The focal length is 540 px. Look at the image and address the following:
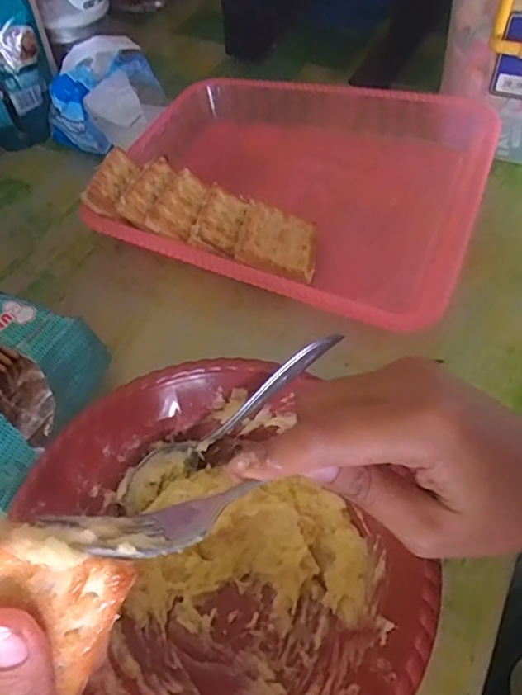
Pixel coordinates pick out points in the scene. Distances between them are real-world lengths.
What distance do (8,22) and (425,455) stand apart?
566 mm

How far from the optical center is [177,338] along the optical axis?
44.4 centimetres

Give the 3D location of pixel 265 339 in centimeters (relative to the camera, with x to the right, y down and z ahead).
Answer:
(0.4, -0.6, 43.5)

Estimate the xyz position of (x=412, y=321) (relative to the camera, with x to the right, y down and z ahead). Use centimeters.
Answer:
(10.9, -1.9, 39.2)

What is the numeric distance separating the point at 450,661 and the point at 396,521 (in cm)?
14.2

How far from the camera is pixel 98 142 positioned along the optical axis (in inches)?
21.45

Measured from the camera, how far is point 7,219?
531 mm

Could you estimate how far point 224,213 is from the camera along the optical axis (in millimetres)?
462

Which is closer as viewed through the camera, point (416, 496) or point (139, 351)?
point (416, 496)

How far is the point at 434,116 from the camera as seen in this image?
0.506 m

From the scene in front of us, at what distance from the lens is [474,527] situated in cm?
20.1

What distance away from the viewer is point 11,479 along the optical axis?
1.060ft

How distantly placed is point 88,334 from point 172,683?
0.720ft

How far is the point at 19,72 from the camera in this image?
21.60 inches

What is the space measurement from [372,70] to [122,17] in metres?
0.377

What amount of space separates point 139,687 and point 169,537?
15.6 centimetres

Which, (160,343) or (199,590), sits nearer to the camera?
(199,590)

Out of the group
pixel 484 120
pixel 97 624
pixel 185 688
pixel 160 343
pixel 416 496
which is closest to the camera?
pixel 97 624

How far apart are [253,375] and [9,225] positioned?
335mm

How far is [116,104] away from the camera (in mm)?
566

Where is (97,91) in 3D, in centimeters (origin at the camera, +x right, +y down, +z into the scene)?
(-16.5, -25.9, 55.0)

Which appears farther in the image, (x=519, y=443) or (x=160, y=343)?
(x=160, y=343)

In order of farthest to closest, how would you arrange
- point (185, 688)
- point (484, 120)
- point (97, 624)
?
point (484, 120) > point (185, 688) > point (97, 624)
